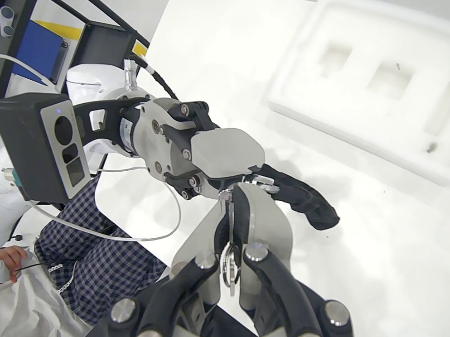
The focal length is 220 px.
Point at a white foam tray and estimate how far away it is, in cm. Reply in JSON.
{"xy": [417, 89], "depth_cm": 29.8}
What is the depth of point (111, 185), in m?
0.56
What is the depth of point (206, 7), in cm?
46.1
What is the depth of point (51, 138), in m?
0.13
